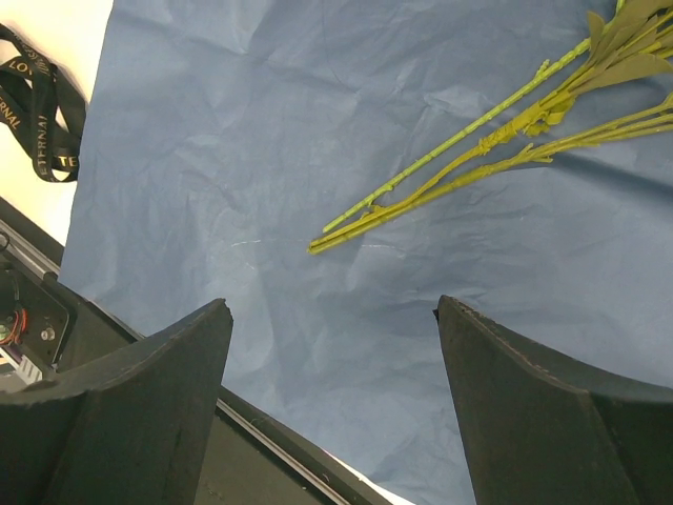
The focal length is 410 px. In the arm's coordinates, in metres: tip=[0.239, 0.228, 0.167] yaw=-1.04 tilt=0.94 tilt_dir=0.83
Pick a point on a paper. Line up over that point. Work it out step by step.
Paper: at (246, 118)
Going straight down, the gripper lands at: (417, 282)
Offset right in the image ~ -0.139 m
Offset up in the image ~ 0.134 m
Image right, in the arm's axes = (cos(yaw), sin(yaw)) = (cos(-1.04), sin(-1.04)) = (0.506, -0.862)
Image up, in the arm's axes = (-sin(yaw), cos(yaw)) = (0.862, 0.506)
Move = offset right * image right + offset up * image up = -0.139 * (0.506, -0.862) + 0.134 * (0.862, 0.506) = (0.045, 0.188) m
Target = tip + move = (0.239, 0.228) + (0.045, 0.188) = (0.284, 0.416) m
Distance to move = sqrt(0.045**2 + 0.188**2) = 0.193 m
Lined up before the move (within 0.02 m)? 0.193 >= 0.02, so no
